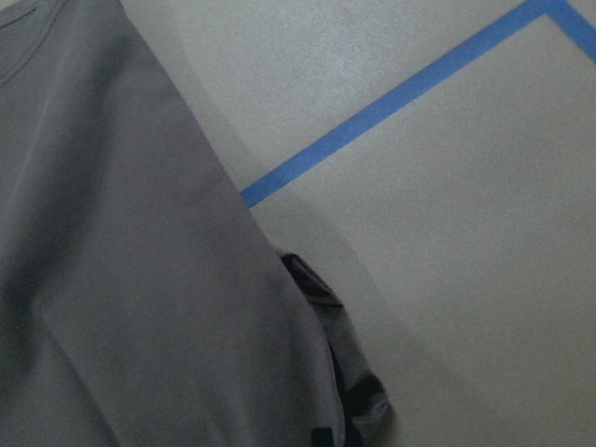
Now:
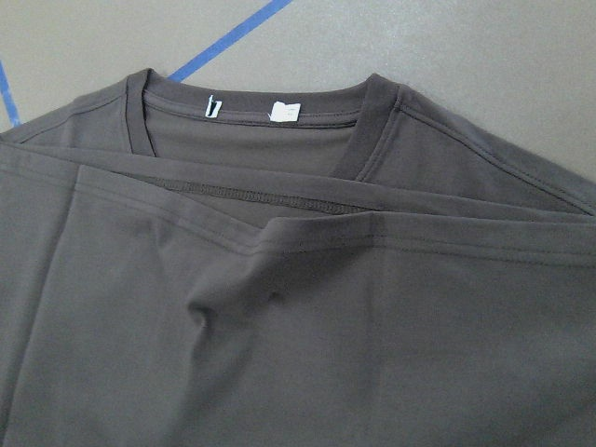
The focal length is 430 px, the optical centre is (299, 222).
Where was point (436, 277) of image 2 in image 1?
out of view
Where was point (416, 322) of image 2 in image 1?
out of view
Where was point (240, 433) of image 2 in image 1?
out of view
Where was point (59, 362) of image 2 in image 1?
out of view
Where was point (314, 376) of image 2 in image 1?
out of view
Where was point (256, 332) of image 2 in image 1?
out of view
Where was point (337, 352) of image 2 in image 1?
out of view
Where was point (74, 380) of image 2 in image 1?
out of view
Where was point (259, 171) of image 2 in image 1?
out of view
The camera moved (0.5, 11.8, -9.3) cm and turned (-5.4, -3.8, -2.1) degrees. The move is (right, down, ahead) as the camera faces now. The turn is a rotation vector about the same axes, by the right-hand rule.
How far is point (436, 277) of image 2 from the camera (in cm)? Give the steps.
Same point in image 1: out of view, so can't triangulate
Depth ~ 23.9 cm
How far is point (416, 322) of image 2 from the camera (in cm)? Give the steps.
Same point in image 1: out of view, so can't triangulate
Depth ~ 23.9 cm
